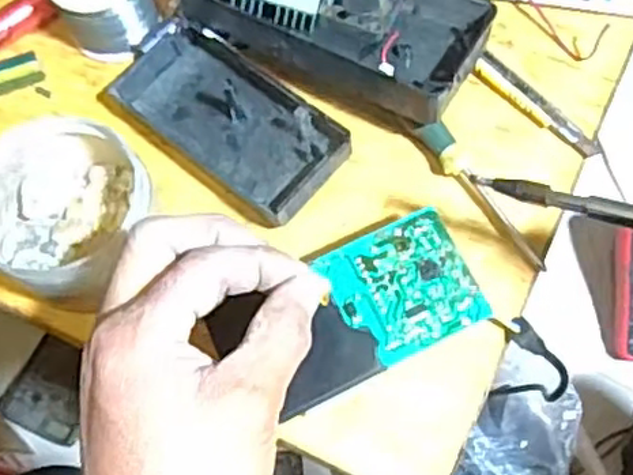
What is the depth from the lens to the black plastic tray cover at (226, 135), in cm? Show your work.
Opposite edges: (141, 47), (319, 189)
Actual size across the line of sight ≈ 12.8 cm
Size in the image = √((319 − 141)² + (189 − 47)²) = 228 px
Focal length ≈ 830 px
Depth = focal length × actual size ÷ size in the image = 830 × 12.8 ÷ 228 = 46.6 cm
